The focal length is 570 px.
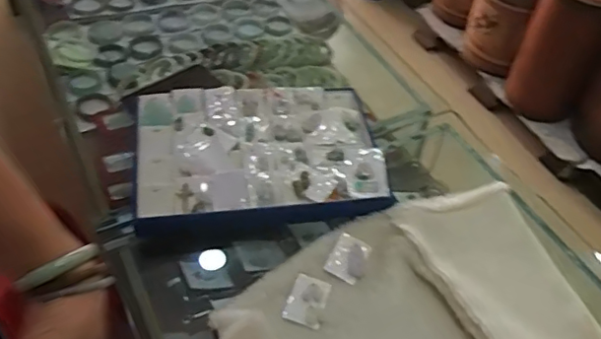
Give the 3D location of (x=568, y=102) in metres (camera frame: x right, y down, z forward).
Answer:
(0.959, -0.238, 2.038)

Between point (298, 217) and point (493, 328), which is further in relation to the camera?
point (298, 217)

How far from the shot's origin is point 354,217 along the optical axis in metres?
0.796

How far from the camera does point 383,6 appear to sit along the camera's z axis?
280.8 centimetres

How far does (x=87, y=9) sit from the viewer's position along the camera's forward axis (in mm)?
1238

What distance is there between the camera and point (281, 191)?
31.00 inches

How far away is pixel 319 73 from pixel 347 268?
499 mm

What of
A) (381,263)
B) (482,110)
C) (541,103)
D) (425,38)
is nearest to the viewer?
(381,263)

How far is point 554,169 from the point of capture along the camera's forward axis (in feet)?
6.888

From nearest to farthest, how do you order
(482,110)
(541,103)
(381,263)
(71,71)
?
(381,263) → (71,71) → (541,103) → (482,110)

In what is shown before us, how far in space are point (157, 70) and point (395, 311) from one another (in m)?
0.633

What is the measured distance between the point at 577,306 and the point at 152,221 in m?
0.551

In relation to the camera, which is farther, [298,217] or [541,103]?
[541,103]

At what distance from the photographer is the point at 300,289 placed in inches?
27.82

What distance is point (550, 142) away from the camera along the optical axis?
211.3 centimetres

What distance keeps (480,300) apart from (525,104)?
165.5cm

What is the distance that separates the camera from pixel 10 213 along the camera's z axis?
0.448 meters

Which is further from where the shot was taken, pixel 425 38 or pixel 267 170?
pixel 425 38

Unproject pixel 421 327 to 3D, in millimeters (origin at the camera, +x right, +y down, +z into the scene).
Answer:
(145, 189, 683)

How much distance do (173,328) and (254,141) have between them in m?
0.287

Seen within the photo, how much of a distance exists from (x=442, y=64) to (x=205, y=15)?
5.120 ft

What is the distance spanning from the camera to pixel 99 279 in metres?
0.466

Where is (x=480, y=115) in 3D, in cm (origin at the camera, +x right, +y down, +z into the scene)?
(75.7, -22.6, 240.3)
